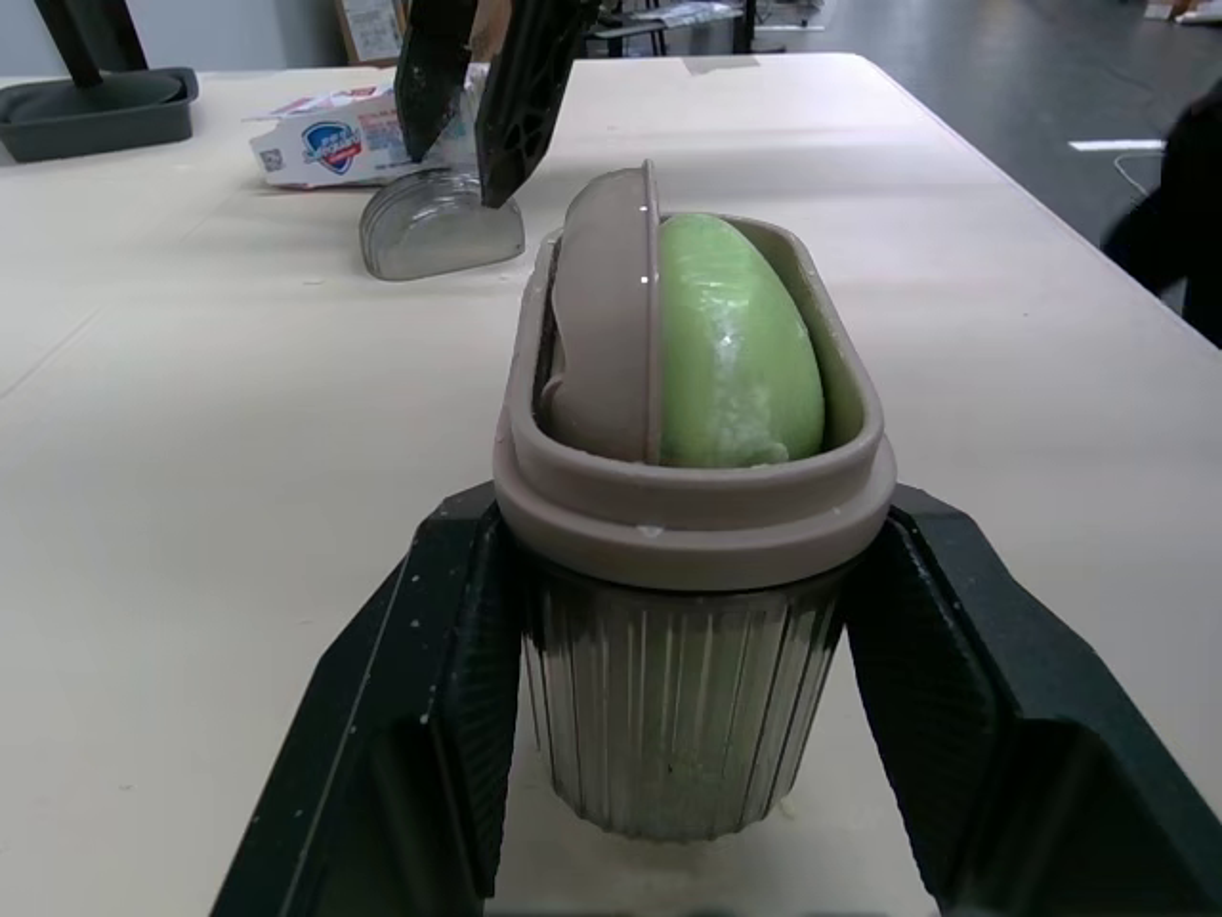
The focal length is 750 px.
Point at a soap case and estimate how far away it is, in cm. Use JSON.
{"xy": [678, 709], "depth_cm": 8.3}
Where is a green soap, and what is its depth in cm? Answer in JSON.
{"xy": [736, 344], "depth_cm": 7.6}
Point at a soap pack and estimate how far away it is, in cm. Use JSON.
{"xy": [327, 140], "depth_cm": 34.9}
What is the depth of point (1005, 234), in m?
0.336
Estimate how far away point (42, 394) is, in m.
0.246
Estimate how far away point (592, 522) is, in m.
0.070
